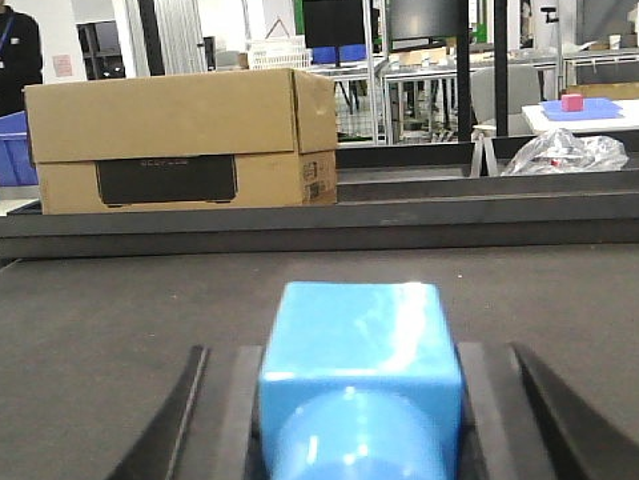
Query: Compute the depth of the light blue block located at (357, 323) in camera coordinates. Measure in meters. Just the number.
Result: 0.108
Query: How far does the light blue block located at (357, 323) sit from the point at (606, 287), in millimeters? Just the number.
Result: 771
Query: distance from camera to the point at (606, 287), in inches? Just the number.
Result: 31.4
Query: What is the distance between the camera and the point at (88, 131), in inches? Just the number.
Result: 42.5
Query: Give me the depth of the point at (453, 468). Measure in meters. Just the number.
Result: 0.094
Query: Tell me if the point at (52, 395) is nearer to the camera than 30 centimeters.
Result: No
